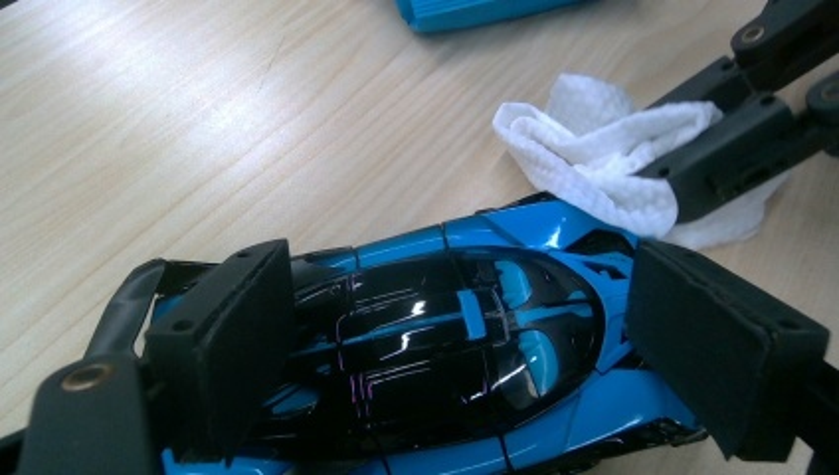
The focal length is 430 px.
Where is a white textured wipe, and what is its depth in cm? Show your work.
Location: (584, 143)
Endpoints: (619, 225), (648, 110)
Span in the image = √((648 − 619)² + (225 − 110)²) = 119 px
True span ≈ 3.3 cm
Depth = focal length × true span / span in the image = 430 × 3.3 / 119 = 11.9 cm
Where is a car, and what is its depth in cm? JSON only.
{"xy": [464, 371], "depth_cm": 8.8}
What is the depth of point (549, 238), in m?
0.112
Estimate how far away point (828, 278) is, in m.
0.124
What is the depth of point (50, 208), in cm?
16.9
